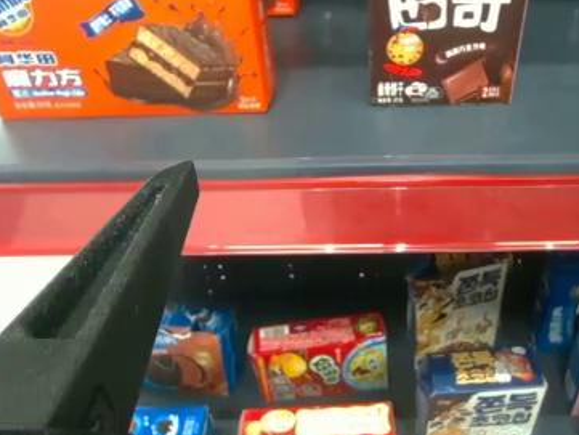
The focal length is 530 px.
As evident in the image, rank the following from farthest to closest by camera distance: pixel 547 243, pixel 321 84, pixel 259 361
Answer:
pixel 259 361 → pixel 321 84 → pixel 547 243

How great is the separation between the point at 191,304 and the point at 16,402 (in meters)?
0.545

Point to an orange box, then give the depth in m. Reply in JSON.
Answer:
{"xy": [108, 24], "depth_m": 0.309}

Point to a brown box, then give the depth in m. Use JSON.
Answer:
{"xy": [451, 8], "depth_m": 0.289}

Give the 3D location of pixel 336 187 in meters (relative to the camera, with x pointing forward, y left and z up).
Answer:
(0.275, -0.025, 0.016)

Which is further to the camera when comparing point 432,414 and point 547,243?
point 432,414

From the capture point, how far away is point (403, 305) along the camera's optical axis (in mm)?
633

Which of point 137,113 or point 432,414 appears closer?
point 137,113

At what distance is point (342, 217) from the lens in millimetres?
278

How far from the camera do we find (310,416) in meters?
0.494

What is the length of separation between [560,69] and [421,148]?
15.9cm

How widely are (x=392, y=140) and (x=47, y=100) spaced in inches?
8.37

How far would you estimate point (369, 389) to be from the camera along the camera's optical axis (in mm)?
587

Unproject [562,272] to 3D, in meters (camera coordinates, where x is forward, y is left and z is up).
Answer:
(0.546, -0.300, -0.061)

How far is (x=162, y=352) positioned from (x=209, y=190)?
0.374 meters

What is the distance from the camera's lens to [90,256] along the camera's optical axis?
9.7 centimetres

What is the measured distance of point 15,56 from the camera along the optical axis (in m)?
0.328

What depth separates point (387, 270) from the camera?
63.7 cm

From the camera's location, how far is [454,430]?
47.5 centimetres
